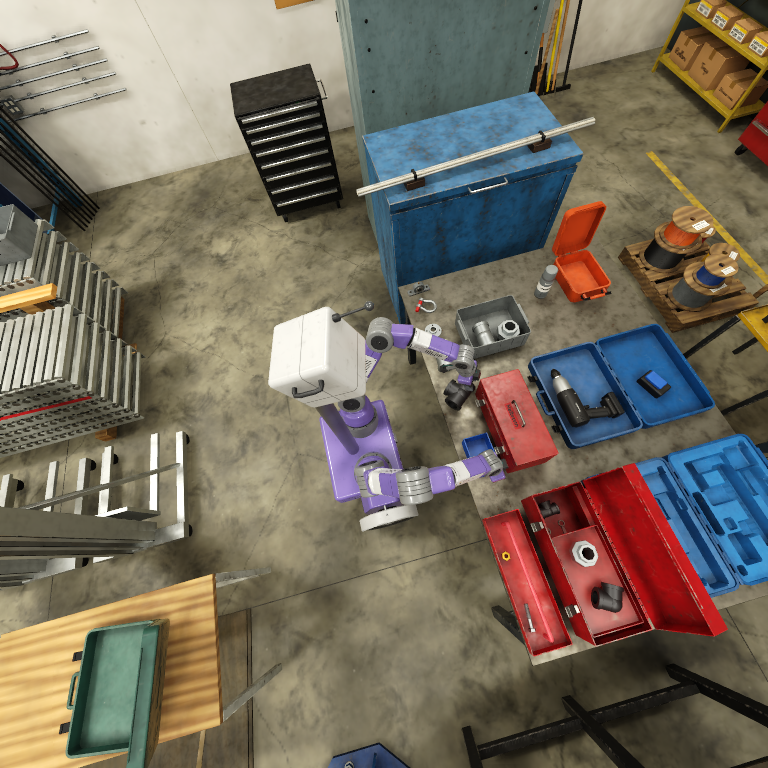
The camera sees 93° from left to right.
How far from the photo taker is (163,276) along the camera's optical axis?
3.485 metres

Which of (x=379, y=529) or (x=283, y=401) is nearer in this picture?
(x=379, y=529)

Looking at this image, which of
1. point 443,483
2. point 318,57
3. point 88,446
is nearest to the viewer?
point 443,483

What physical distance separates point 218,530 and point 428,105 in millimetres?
3121

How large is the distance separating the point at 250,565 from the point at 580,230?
2784mm

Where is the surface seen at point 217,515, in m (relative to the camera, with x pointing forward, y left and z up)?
(2.515, 1.151, -0.909)

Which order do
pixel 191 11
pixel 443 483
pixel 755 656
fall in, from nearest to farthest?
1. pixel 443 483
2. pixel 755 656
3. pixel 191 11

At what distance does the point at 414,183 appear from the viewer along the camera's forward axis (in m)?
1.885

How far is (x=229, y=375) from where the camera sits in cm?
296.7

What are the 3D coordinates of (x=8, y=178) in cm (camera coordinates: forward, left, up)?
(378.4, 390.6, 213.8)

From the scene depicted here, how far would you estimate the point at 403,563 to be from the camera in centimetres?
229.0

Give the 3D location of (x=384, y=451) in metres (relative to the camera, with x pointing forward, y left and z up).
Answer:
(1.523, -0.002, -0.283)

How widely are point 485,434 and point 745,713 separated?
5.021 ft

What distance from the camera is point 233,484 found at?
8.510 ft

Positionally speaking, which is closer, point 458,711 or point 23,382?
point 458,711

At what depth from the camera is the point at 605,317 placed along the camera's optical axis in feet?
6.191

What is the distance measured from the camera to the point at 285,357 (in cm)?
75.9

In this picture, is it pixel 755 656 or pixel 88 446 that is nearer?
pixel 755 656

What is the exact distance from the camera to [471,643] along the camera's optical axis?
82.28 inches

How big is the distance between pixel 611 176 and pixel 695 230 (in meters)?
1.350

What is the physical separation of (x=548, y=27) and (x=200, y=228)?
395.2 centimetres

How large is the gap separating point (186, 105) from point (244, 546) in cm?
417.4

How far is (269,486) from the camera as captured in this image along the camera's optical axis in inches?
100.99
